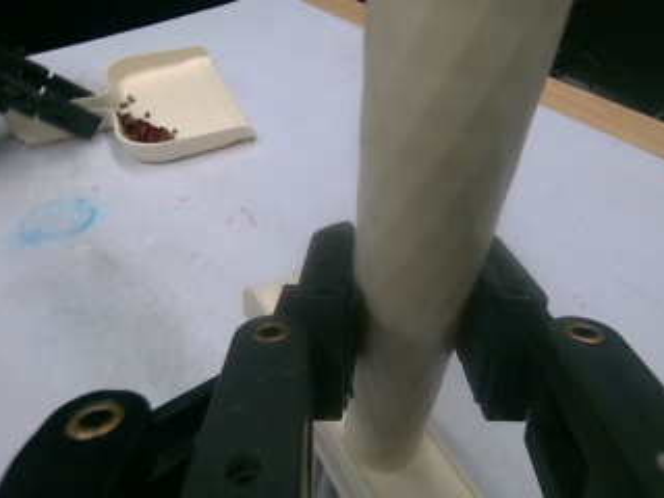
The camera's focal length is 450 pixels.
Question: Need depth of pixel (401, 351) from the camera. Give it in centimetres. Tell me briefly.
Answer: Estimated at 8.8 centimetres.

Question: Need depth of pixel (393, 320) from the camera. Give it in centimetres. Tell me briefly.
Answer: Estimated at 8.3 centimetres.

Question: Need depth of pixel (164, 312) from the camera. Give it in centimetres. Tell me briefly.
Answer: Estimated at 26.8 centimetres.

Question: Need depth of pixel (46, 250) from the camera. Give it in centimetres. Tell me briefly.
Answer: Estimated at 30.8 centimetres.

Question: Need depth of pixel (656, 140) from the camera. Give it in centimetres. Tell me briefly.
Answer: Estimated at 39.7 centimetres.

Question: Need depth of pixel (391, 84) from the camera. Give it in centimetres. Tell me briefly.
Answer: Estimated at 5.9 centimetres.

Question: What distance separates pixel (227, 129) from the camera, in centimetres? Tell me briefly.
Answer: About 36.7 centimetres from the camera.

